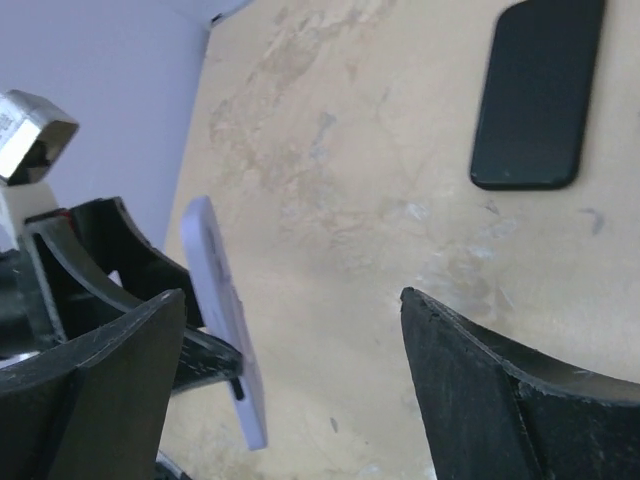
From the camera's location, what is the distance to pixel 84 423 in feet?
0.250

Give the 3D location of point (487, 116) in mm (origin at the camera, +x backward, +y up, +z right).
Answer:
(-348, 97, 130)

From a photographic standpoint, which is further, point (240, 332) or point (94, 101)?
point (94, 101)

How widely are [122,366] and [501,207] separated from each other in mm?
308

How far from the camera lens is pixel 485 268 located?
0.334m

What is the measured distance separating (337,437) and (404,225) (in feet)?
0.665

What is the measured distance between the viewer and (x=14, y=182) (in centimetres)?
20.4

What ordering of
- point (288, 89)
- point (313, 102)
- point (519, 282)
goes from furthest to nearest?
point (288, 89) → point (313, 102) → point (519, 282)

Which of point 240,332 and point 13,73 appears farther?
point 13,73

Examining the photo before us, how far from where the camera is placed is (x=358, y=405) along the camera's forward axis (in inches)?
15.22

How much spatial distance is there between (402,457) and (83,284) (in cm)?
28.0

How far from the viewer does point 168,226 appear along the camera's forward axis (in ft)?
2.446

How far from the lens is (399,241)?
0.394m

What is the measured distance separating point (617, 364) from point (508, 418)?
0.802 feet

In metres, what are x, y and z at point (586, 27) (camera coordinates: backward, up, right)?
(-0.311, 0.147, 0.184)

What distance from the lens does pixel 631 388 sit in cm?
7.4

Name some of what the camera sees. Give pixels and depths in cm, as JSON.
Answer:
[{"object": "bare black phone", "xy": [542, 90], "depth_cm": 32.3}, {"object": "case", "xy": [225, 311], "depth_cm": 22.9}]

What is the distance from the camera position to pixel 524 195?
326 mm
